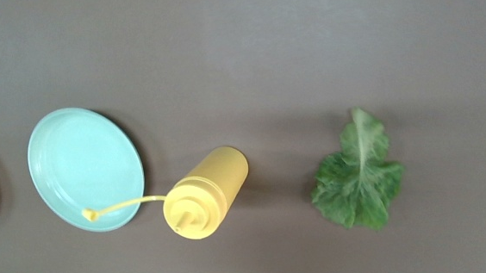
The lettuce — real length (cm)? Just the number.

15.4

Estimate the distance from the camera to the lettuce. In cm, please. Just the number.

44.3

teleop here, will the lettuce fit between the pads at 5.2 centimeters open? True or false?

false

